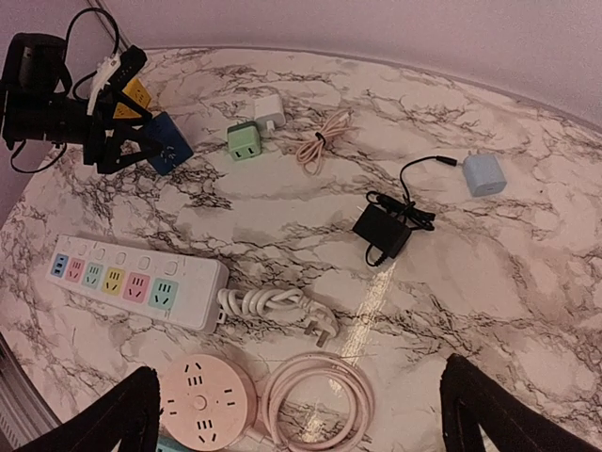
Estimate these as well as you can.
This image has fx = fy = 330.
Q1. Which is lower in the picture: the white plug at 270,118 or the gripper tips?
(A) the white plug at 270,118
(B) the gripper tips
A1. B

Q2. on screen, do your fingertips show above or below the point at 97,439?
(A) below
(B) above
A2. B

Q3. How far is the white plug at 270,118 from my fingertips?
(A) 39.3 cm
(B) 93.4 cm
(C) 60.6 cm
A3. A

